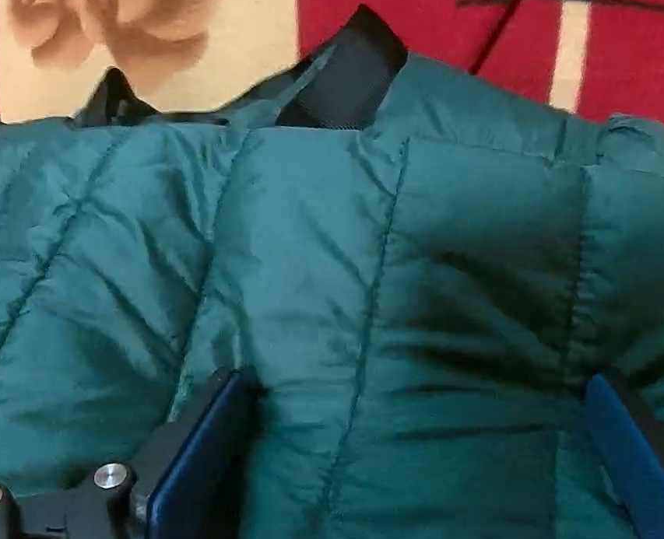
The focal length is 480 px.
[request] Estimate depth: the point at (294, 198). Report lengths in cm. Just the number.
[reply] 12.4
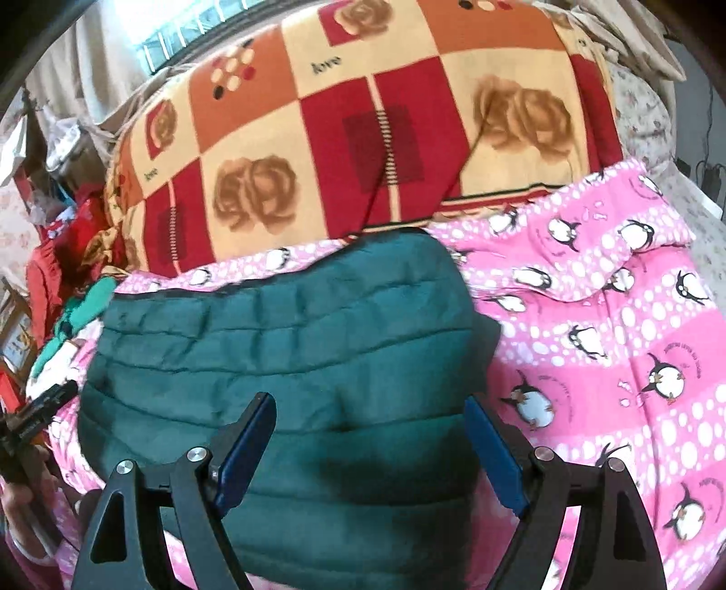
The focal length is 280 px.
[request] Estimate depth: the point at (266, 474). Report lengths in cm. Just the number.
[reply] 14.4
